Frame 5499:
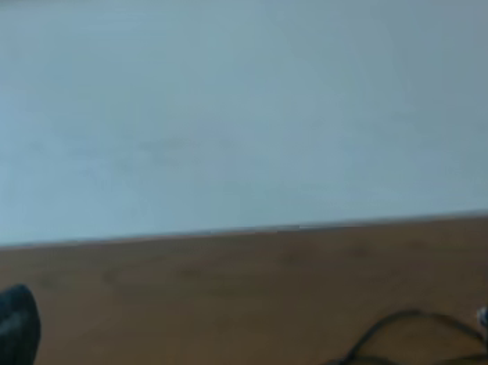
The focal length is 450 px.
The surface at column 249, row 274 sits fifty-six centimetres from the camera.
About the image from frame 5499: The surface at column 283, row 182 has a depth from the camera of sixty-three centimetres.
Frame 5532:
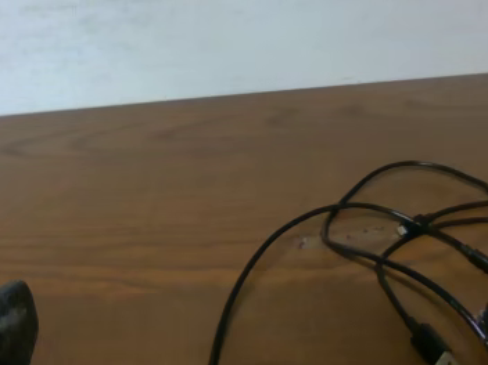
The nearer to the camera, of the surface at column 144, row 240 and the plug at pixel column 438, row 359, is the plug at pixel column 438, row 359.
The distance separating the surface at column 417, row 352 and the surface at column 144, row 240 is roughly twenty-two centimetres.
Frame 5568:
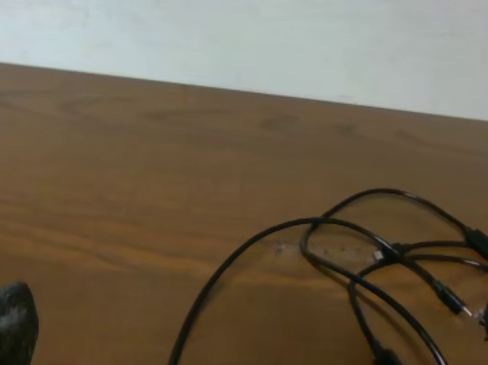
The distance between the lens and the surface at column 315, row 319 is thirty centimetres.
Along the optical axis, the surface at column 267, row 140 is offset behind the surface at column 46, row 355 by twenty-three centimetres.
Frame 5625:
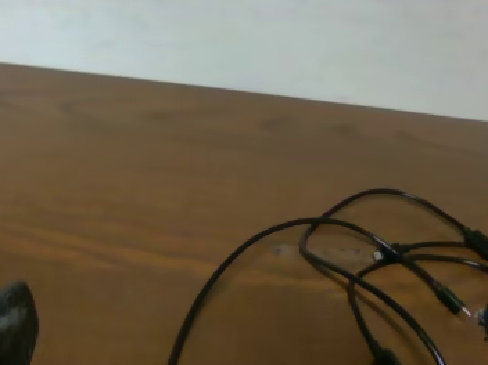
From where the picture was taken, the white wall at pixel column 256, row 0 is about fifty-three centimetres away.
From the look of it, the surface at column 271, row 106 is fifty-seven centimetres from the camera.
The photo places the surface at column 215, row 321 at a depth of twenty-nine centimetres.
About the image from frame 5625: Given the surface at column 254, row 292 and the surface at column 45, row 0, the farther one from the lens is the surface at column 45, row 0.
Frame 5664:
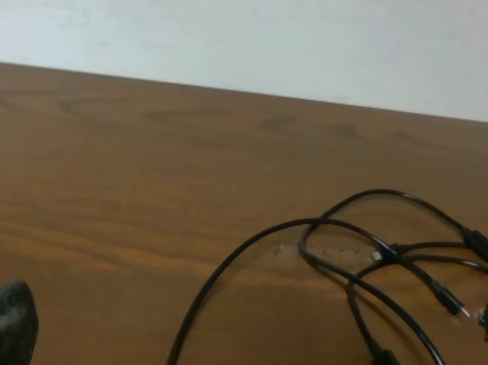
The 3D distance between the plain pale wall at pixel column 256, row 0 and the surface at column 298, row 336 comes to forty centimetres.
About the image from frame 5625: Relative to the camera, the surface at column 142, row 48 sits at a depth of fifty-seven centimetres.
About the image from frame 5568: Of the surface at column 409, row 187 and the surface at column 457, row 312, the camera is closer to the surface at column 457, row 312.
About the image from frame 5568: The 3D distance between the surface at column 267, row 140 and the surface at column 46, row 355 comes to thirty-one centimetres.
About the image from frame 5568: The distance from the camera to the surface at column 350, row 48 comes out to fifty-five centimetres.
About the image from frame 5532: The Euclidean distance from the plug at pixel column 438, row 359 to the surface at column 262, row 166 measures twenty-four centimetres.
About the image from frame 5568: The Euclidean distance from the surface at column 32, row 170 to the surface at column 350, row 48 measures thirty-nine centimetres.
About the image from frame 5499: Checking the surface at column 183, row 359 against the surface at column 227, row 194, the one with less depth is the surface at column 183, row 359.
